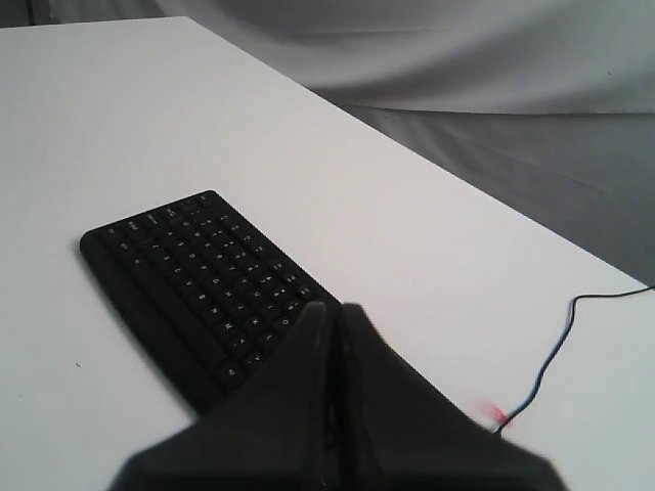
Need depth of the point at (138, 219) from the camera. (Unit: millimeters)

482 millimeters, roughly.

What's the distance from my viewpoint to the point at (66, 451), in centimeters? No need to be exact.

Maybe 32 centimeters.

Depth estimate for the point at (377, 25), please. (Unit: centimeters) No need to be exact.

Approximately 125 centimeters.

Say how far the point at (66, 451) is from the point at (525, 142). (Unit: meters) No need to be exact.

Estimated: 1.07 meters.

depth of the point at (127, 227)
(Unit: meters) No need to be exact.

The camera is 0.47 meters from the point at (127, 227).

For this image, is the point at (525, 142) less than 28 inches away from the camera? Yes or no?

no

